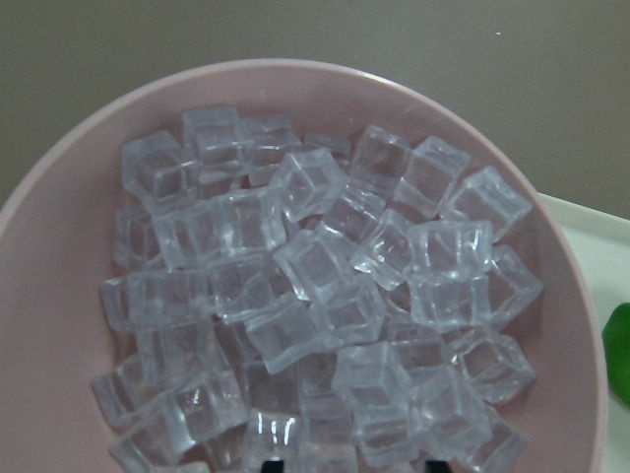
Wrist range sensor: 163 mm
Give me the range from the camera to the ice near <315, 266>. A rough figure will do. about 18cm
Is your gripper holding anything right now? No, I don't see anything held between the dark tips at the bottom edge of my view.
What's the distance to pixel <318, 292> from the camera position? A rough figure will do. about 18cm
Which is at a greater distance from the camera, pixel <200, 64> or pixel <419, 318>? pixel <200, 64>
Am I right that pixel <380, 280> is closer to the camera than pixel <542, 88>, or not? Write 1 for yes and 0 for no. 1
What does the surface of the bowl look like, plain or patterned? Plain, with no pattern
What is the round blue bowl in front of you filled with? The round bowl is actually pale pink, and it's filled with clear cubes that look like ice.
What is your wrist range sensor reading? My wrist range sensor reads 163 mm.
